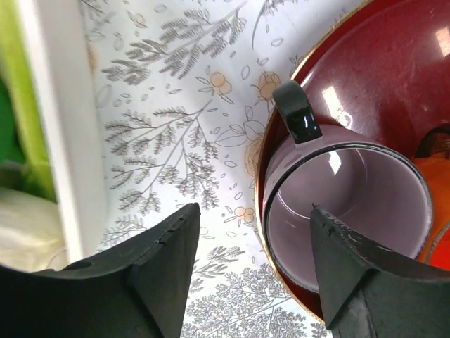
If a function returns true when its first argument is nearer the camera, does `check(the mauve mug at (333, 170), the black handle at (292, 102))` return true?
no

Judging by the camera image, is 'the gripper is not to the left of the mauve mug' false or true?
false

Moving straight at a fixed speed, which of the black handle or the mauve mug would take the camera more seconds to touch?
the mauve mug

